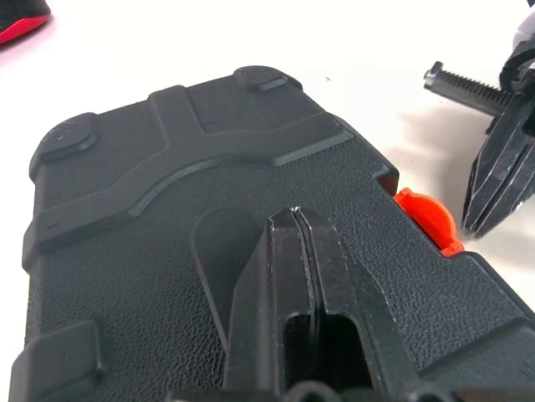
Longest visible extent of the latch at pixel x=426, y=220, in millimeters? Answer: ~27 mm
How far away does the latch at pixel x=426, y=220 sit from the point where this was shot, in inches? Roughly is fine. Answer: ~4 in
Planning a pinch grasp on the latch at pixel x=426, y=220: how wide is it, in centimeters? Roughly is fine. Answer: ~1 cm
